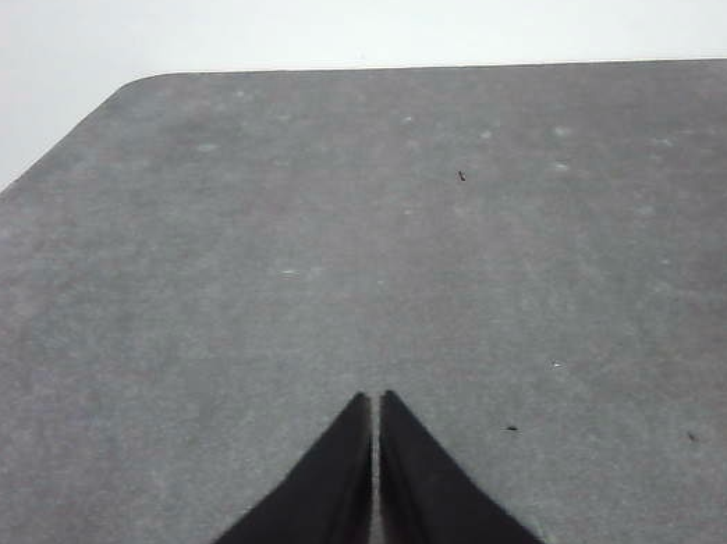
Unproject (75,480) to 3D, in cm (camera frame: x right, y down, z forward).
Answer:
(-11.5, 8.3, 25.8)

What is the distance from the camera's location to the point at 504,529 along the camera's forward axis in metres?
0.08

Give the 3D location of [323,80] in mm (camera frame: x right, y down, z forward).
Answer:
(-42, -205, 672)

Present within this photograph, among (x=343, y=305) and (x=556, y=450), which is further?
(x=343, y=305)

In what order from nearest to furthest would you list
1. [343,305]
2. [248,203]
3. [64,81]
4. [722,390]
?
[722,390] → [343,305] → [248,203] → [64,81]

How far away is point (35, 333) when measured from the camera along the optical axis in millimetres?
335

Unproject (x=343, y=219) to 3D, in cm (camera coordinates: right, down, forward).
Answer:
(-1.4, -3.6, 42.3)

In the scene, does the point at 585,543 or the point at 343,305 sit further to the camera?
the point at 343,305

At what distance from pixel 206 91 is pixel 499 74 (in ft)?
1.00

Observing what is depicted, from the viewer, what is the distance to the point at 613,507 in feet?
0.78

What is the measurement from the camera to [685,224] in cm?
40.0

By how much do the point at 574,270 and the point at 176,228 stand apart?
0.25m

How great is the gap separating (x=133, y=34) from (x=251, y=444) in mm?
556

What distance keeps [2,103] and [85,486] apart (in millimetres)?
612

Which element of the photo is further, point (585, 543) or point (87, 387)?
point (87, 387)

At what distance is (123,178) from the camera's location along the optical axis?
1.584ft

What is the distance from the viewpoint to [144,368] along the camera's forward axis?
1.018 feet

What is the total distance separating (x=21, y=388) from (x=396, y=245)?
0.701ft

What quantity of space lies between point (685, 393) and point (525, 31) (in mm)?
496

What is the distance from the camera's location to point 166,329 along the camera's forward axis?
0.33 metres

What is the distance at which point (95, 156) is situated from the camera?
0.52m

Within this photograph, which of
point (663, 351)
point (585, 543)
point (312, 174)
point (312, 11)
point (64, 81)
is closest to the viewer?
point (585, 543)

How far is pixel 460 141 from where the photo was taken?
523mm
